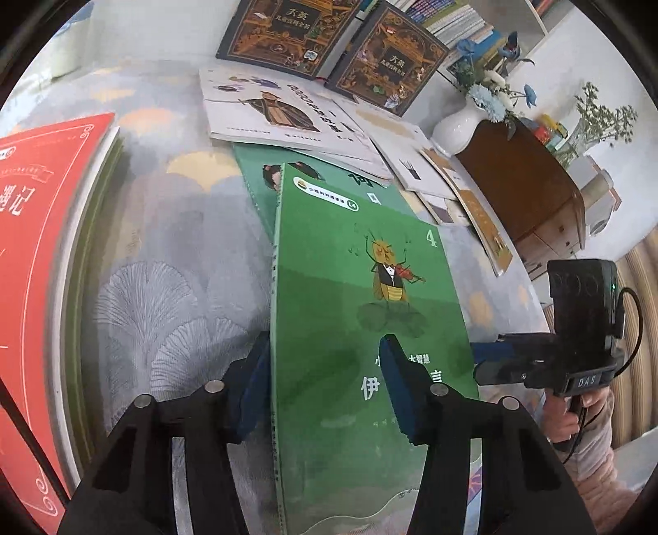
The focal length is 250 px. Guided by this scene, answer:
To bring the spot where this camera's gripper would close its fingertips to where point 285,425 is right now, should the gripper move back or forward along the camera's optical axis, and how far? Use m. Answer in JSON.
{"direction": "back", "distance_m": 0.037}

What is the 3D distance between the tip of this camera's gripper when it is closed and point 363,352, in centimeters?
2.2

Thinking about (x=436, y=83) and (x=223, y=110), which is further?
(x=436, y=83)

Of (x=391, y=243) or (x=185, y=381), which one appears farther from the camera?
(x=391, y=243)

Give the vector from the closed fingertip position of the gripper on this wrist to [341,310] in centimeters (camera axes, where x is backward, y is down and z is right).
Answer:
(-0.6, -1.5, 0.8)

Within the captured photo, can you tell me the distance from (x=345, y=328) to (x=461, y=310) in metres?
0.139

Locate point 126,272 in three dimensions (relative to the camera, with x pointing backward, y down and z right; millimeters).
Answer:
(-94, -1, -98)

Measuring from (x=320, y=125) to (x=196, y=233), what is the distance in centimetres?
18.7

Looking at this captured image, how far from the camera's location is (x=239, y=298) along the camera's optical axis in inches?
4.69

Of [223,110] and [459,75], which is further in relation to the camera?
[459,75]

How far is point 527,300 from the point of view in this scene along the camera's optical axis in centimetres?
34.5

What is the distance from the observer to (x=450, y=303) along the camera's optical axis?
197 millimetres

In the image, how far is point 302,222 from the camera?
0.492 feet

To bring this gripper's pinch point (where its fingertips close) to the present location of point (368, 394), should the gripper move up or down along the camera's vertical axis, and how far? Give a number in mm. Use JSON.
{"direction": "down", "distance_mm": 28}

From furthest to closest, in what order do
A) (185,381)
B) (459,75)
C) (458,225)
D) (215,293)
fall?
(459,75), (458,225), (215,293), (185,381)

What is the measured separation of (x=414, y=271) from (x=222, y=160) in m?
0.167

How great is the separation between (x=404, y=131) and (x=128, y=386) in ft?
1.575

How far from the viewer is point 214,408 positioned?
6.5 cm

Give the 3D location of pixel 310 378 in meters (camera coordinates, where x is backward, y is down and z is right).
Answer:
(-0.110, 0.048, -0.008)

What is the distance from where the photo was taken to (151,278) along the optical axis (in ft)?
0.330

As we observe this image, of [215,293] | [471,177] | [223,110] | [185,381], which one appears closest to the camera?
[185,381]

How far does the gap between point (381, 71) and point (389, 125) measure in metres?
0.168

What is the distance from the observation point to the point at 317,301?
0.430ft

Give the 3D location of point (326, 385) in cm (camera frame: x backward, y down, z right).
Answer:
(-11.2, 5.3, 0.0)

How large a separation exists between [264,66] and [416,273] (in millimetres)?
449

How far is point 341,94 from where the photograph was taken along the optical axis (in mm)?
412

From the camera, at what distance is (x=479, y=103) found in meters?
0.402
